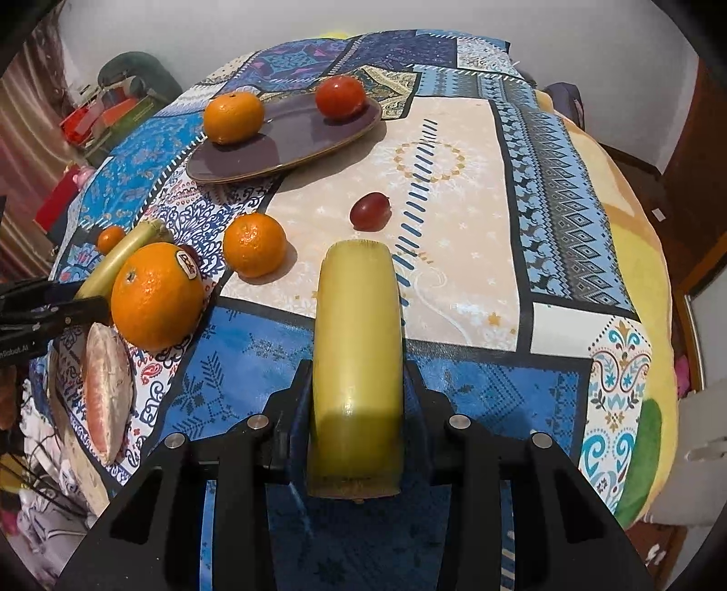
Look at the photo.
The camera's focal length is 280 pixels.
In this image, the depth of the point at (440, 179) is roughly 18.0 cm.
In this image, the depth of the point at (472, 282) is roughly 13.8 cm.
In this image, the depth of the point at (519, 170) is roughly 17.4 cm.
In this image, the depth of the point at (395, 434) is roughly 9.2 cm.
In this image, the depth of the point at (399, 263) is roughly 15.0 cm.
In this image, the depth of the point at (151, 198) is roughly 23.3 cm.
